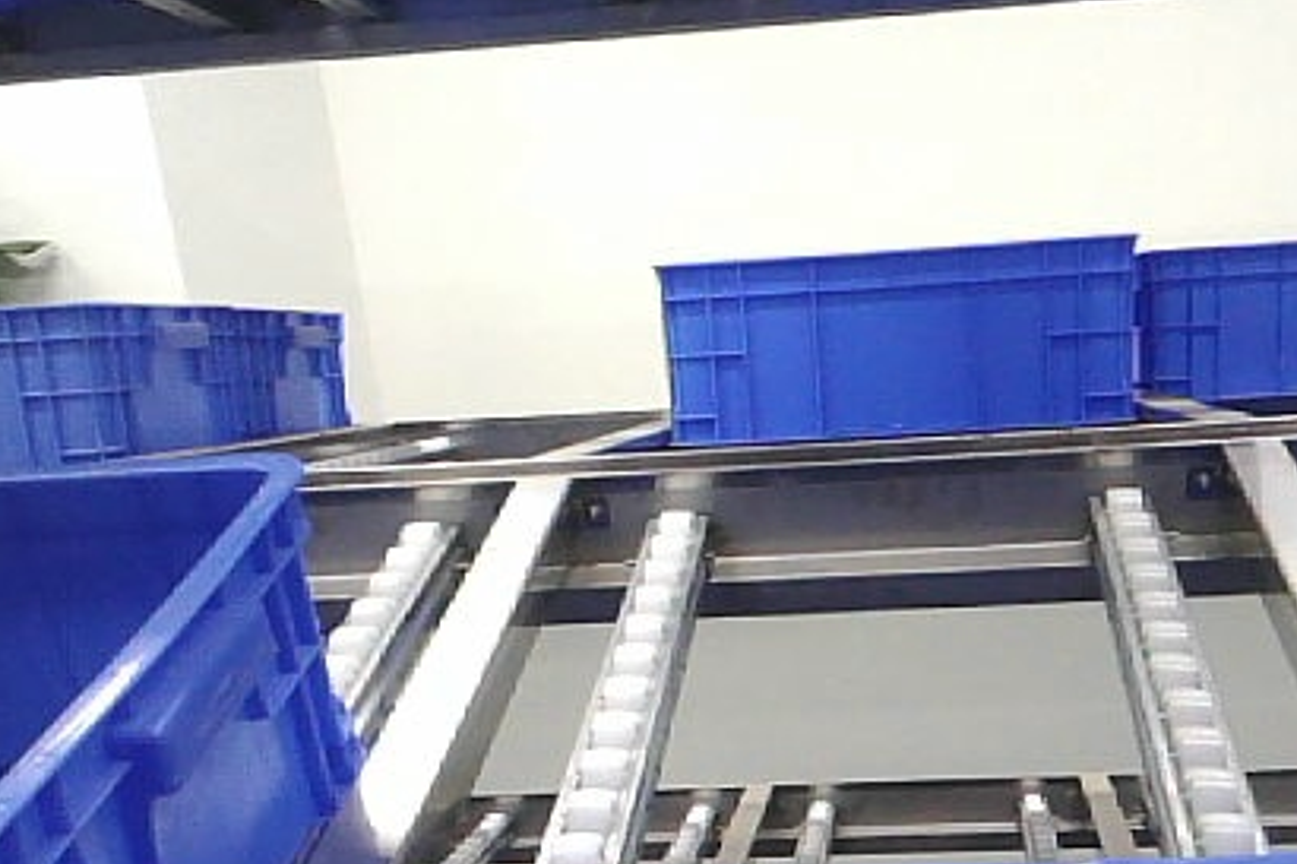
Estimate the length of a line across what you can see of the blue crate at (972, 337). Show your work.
Physical size ≈ 38.3 cm
Opposite edges: (673, 359), (1127, 327)
Apparent size = √((1127 − 673)² + (359 − 327)²) = 455 px
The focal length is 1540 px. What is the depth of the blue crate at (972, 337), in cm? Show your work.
Depth = focal length × physical size ÷ apparent size = 1540 × 38.3 ÷ 455 = 129.6 cm
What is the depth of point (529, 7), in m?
1.694
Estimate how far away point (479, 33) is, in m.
1.705
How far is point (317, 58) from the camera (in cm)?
173.9
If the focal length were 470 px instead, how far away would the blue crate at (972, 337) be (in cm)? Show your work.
Depth = focal length × physical size ÷ apparent size = 470 × 38.3 ÷ 455 = 39.6 cm
